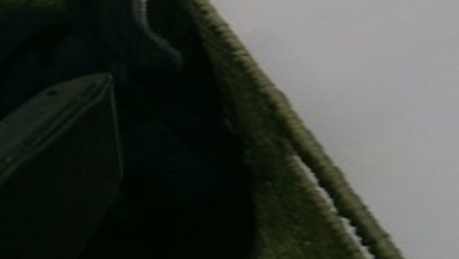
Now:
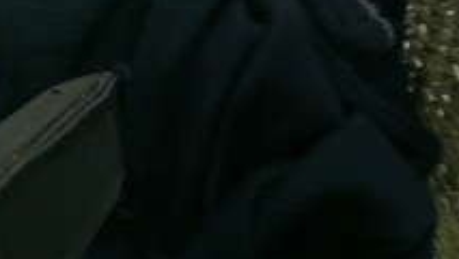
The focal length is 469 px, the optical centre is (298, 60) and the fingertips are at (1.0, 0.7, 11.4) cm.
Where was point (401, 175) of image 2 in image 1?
[180, 159]
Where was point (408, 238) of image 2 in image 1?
[193, 202]
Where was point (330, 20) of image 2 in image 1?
[123, 56]
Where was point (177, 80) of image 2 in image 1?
out of view
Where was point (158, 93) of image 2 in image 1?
out of view
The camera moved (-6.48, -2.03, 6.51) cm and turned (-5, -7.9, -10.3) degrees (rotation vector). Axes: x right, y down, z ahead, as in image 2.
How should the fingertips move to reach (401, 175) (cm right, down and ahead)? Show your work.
Same point in image 1: (180, 159)
Lens distortion: small
Corrected for the turn = (180, 159) rotated by (5, 7.9, 10.3) degrees = (236, 99)
Parallax in x = 236 - 401 = -165 px
Pixels from centre = 236 - 298 = -62 px
Depth = (focal length * move right - pixels from centre * move ahead) / parallax = (469 * (-6.48) - (-62) * 6.51) / (-165) = (-3039.12 - (-403.62)) / (-165) = -2635.5 / (-165) = 16.0 cm
Right of the camera = (x - centre x) * depth / focal length = (401 - 298) * 16.0 / 469 = 3.5 cm
Down from the camera = (y - centre y) * depth / focal length = (175 - 60) * 16.0 / 469 = 3.9 cm
From the fingertips = (right, down, depth) - fingertips = (3.5, 3.9, 16.0) - (1.0, 0.7, 11.4) = (2.5, 3.2, 4.6) cm
Would the fingertips close on that exact spot? no
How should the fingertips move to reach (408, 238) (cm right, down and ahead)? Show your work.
Same point in image 1: (193, 202)
Lens distortion: small
Corrected for the turn = (193, 202) rotated by (5, 7.9, 10.3) degrees = (242, 141)
Parallax in x = 242 - 408 = -166 px
Pixels from centre = 242 - 298 = -56 px
Depth = (focal length * move right - pixels from centre * move ahead) / parallax = (469 * (-6.48) - (-56) * 6.51) / (-166) = (-3039.12 - (-364.56)) / (-166) = -2674.56 / (-166) = 16.1 cm
Right of the camera = (x - centre x) * depth / focal length = (408 - 298) * 16.1 / 469 = 3.8 cm
Down from the camera = (y - centre y) * depth / focal length = (238 - 60) * 16.1 / 469 = 6.1 cm
From the fingertips = (right, down, depth) - fingertips = (3.8, 6.1, 16.1) - (1.0, 0.7, 11.4) = (2.8, 5.4, 4.7) cm
Would the fingertips close on that exact spot? no
